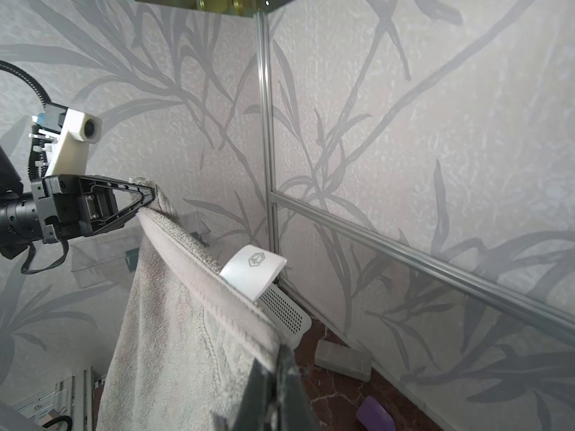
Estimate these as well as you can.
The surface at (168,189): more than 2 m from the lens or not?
No.

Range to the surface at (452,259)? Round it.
0.54 m.

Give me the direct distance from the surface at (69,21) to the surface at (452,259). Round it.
Around 0.98 m, point to point.

